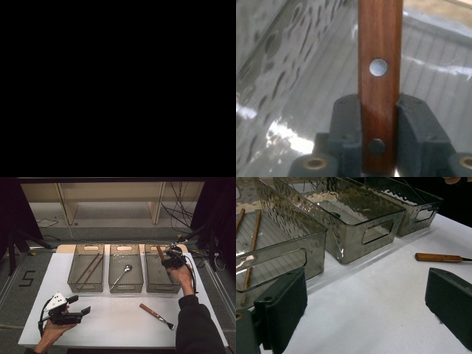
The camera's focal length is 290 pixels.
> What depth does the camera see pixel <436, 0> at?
241 millimeters
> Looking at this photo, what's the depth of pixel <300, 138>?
210 millimeters
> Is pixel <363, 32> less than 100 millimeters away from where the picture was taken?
yes
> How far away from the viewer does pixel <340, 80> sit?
233 millimeters
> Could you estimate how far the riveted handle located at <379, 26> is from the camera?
80 millimeters
